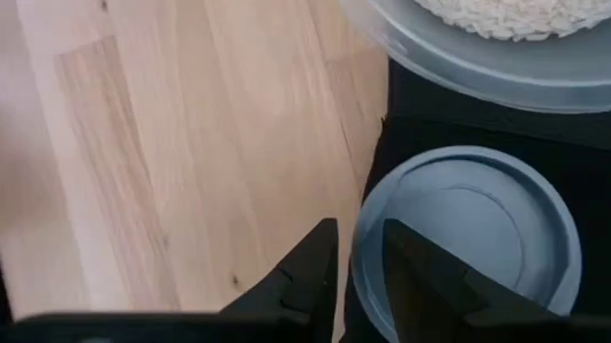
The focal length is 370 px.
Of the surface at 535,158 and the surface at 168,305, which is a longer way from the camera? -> The surface at 168,305.
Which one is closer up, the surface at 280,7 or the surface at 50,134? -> The surface at 280,7.
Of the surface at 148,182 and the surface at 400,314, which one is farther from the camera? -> The surface at 148,182.
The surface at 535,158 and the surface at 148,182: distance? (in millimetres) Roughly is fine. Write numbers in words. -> One hundred sixty-eight millimetres.
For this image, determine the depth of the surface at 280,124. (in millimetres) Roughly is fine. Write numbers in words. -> One hundred sixty-eight millimetres.
